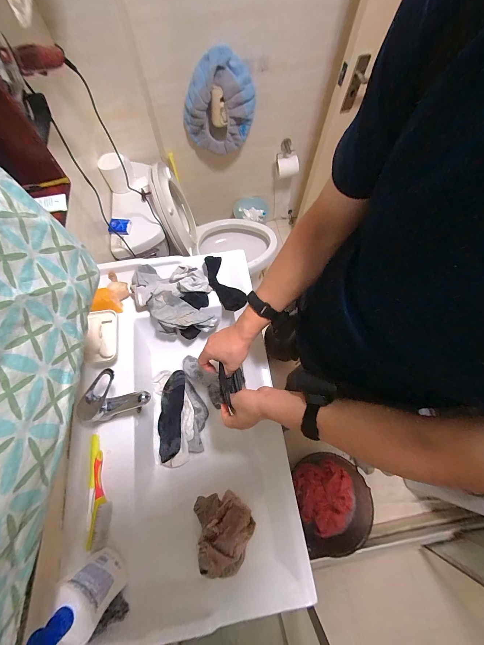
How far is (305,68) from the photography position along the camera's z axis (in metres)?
1.097

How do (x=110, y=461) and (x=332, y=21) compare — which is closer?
(x=110, y=461)

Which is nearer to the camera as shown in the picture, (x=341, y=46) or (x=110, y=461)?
(x=110, y=461)

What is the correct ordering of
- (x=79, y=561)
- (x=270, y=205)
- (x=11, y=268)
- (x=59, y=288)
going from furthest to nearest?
(x=270, y=205), (x=79, y=561), (x=59, y=288), (x=11, y=268)

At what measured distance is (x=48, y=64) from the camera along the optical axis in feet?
1.553

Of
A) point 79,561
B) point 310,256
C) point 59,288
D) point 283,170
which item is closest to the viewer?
point 59,288

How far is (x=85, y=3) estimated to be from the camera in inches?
27.47

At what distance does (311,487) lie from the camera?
49.37 inches

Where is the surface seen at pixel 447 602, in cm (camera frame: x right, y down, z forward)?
(108.4, 148.3, 140.8)

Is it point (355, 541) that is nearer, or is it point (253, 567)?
point (253, 567)

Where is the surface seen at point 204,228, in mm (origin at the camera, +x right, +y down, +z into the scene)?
(-221, -544, 1421)

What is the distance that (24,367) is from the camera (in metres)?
0.221

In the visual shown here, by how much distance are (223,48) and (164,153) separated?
0.491 meters

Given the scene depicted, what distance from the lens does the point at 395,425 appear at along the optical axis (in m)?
0.349

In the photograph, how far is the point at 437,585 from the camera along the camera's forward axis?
1474 mm

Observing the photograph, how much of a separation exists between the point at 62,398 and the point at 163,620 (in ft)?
1.687

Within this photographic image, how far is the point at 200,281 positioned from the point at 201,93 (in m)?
0.934

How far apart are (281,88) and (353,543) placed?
2.080 meters

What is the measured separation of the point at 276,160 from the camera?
141.7 centimetres

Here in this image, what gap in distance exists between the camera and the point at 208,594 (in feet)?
1.642

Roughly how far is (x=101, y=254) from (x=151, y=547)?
91.4 centimetres

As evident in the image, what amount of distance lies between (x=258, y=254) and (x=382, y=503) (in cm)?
153.5

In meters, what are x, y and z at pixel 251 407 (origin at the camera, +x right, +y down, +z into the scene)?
(0.017, 0.158, 0.475)
